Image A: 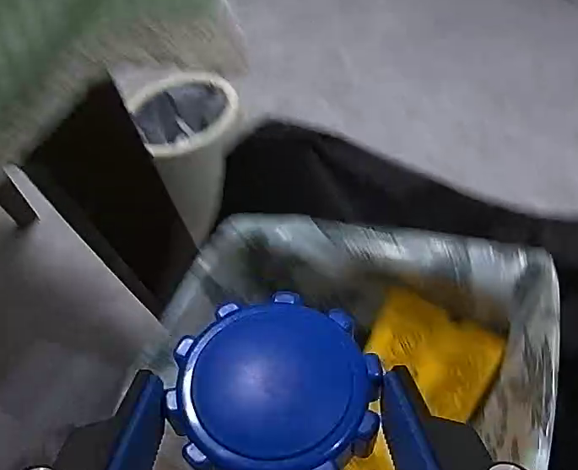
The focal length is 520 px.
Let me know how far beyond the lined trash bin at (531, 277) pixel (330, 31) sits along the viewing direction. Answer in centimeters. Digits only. 120.6
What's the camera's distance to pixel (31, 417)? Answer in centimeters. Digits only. 83.3
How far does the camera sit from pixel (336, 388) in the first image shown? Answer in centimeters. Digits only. 11.0
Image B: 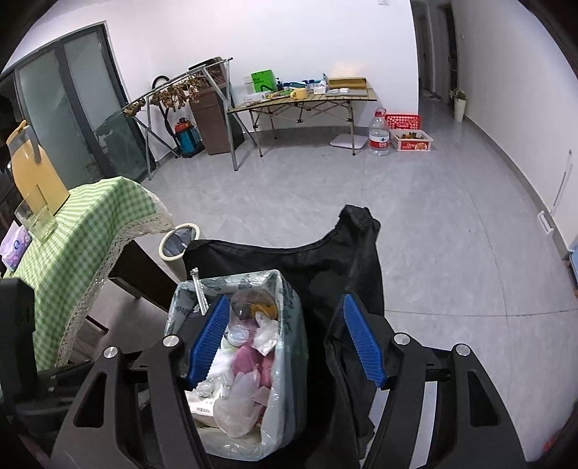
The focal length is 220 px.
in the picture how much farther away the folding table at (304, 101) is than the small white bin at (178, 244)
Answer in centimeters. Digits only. 37.3
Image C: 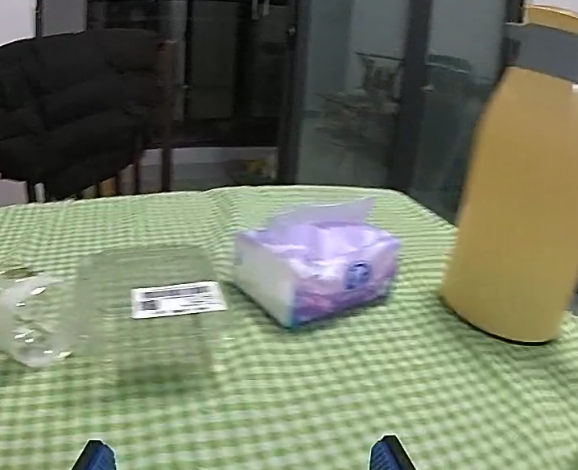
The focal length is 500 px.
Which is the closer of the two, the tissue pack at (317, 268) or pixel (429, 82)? tissue pack at (317, 268)
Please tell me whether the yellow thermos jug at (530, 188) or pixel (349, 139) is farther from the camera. pixel (349, 139)
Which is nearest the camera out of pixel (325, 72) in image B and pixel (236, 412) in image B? pixel (236, 412) in image B
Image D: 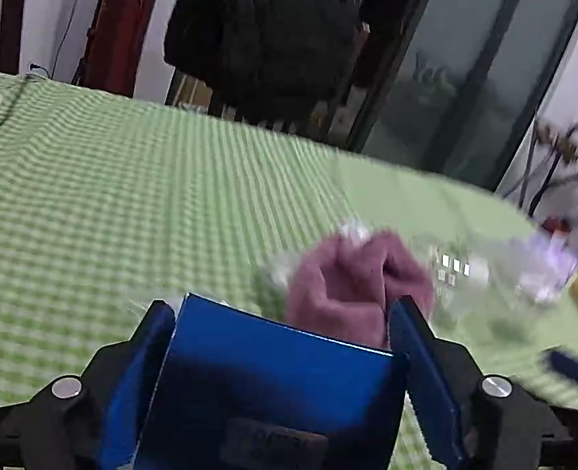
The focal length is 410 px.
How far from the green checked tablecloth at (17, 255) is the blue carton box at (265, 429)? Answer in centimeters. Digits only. 27.1
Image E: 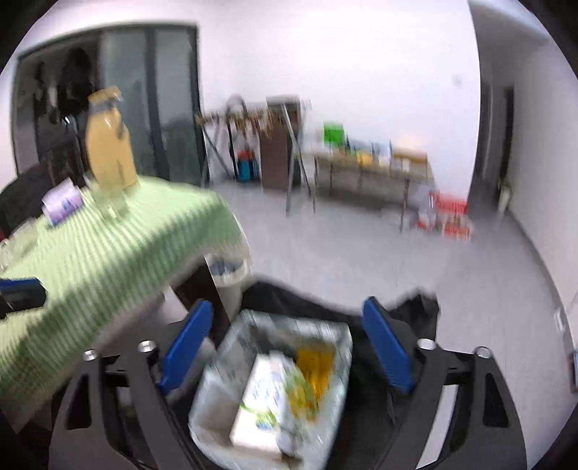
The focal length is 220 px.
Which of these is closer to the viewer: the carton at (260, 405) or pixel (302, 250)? carton at (260, 405)
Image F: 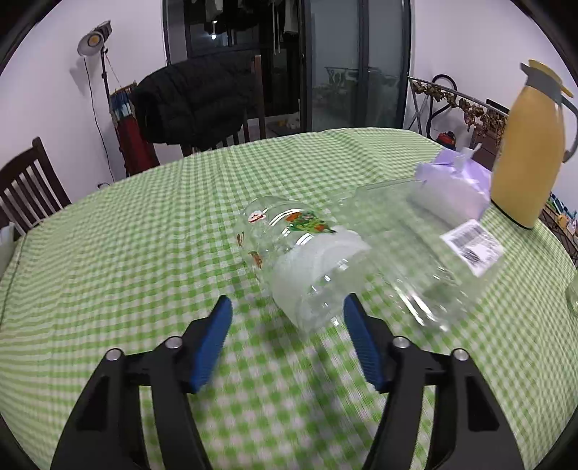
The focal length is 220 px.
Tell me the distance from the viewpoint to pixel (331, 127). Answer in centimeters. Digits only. 192.5
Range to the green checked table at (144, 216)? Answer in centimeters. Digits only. 26.5
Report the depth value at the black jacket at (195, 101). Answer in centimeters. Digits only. 61.9
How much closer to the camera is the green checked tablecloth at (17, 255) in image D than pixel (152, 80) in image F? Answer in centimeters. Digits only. 26.5
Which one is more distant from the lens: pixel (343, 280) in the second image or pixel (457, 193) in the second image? pixel (457, 193) in the second image
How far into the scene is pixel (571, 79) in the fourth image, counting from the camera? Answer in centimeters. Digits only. 224.2
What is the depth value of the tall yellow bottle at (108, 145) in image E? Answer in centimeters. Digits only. 40.1
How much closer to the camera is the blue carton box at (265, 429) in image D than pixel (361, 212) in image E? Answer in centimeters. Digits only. 182.4
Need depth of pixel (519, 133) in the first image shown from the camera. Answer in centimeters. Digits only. 111.4
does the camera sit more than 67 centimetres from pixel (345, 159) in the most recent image No.
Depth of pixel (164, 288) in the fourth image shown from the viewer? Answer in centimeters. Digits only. 31.0
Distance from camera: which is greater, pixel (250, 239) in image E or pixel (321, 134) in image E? pixel (321, 134) in image E
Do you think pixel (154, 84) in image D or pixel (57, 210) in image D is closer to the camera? pixel (57, 210) in image D
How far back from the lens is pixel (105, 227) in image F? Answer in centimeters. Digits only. 25.5
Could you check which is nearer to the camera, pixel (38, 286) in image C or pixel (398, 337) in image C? pixel (38, 286) in image C
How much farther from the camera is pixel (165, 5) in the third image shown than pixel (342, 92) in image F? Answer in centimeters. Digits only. 152.3
